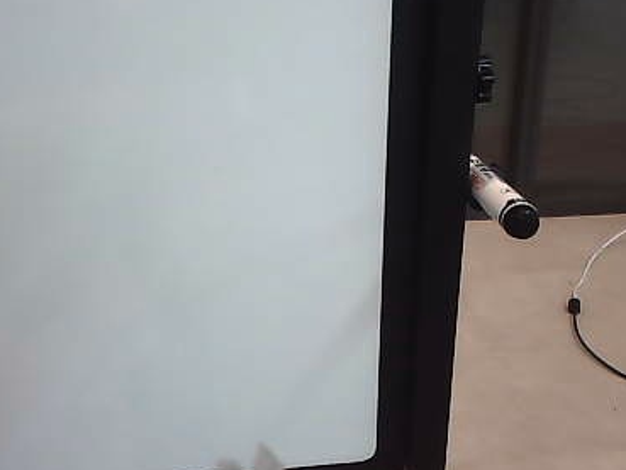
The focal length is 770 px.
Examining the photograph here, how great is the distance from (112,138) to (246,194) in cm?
6.7

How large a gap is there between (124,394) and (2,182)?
134 millimetres

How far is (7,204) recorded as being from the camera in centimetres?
36.1

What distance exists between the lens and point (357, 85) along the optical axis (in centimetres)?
35.0

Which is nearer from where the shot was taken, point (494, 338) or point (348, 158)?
point (348, 158)

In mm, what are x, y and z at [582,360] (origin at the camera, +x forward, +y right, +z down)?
(1632, 564, 261)

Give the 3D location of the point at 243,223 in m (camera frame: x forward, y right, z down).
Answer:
(0.378, -0.034, -0.006)

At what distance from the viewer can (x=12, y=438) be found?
426 millimetres

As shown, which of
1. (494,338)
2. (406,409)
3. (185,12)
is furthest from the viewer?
(494,338)

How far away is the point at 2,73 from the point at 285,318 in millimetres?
181

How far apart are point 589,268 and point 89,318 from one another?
5.833ft

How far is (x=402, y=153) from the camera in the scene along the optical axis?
355mm

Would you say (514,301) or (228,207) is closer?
(228,207)

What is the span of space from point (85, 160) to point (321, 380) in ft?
0.574

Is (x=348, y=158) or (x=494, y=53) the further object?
(x=494, y=53)

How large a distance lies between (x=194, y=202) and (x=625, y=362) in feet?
4.836

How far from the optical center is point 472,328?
1738 millimetres

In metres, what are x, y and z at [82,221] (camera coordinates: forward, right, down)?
(0.369, -0.110, -0.007)

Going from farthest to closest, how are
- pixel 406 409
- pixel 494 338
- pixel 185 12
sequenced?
pixel 494 338 > pixel 406 409 > pixel 185 12

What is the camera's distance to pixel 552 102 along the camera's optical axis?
6.831ft

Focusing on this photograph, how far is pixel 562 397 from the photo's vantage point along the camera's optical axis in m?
1.532

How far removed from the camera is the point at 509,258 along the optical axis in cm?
201.5

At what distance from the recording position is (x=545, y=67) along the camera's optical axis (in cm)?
202.6
